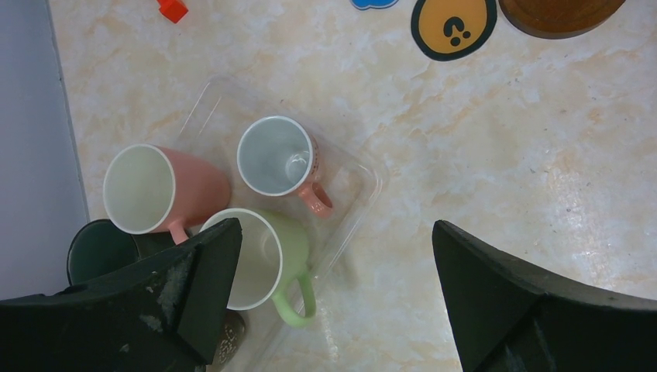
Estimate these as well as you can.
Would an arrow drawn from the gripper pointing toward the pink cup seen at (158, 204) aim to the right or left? Left.
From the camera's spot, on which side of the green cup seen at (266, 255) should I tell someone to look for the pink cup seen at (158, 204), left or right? Left.
